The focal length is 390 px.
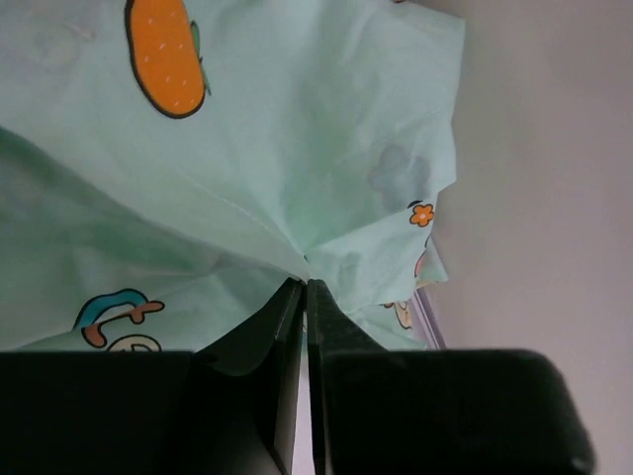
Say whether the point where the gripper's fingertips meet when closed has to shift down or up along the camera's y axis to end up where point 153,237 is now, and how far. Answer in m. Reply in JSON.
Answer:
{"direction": "up", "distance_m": 0.018}

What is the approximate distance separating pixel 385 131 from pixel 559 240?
0.115m

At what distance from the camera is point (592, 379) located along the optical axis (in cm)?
24.5

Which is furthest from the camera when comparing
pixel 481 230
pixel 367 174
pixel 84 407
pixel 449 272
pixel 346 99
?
pixel 449 272

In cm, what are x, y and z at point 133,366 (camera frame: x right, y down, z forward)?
(-1.6, 1.1, 3.3)

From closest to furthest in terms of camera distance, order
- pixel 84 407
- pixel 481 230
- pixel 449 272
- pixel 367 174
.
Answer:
1. pixel 84 407
2. pixel 367 174
3. pixel 481 230
4. pixel 449 272

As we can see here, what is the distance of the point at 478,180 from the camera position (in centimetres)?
22.3

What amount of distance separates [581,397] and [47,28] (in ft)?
1.104

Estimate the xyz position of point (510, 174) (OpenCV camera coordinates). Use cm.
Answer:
(10.4, -3.7, 20.9)

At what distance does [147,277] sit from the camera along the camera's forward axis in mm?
144

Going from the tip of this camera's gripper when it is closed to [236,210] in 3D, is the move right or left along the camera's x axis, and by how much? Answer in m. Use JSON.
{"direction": "left", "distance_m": 0.029}

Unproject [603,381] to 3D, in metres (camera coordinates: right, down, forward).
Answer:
(0.179, 0.087, 0.241)

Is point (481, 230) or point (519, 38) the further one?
point (481, 230)

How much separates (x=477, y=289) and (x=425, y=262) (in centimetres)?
4.2

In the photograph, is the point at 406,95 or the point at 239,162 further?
the point at 406,95

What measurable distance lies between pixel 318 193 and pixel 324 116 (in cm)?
3.7

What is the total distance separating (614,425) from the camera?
0.831 feet

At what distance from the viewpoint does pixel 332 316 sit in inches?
3.99

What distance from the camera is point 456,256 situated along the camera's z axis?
26.4cm

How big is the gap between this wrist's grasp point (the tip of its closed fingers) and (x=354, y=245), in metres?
0.075

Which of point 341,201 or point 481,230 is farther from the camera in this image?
point 481,230

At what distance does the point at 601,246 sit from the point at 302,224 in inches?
6.11

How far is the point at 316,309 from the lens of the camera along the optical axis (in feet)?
0.350

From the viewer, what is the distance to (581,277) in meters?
0.214

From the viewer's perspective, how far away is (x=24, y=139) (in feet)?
0.348

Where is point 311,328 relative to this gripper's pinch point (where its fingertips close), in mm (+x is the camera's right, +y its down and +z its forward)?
(4, 5, -55)

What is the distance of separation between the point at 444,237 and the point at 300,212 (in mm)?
117
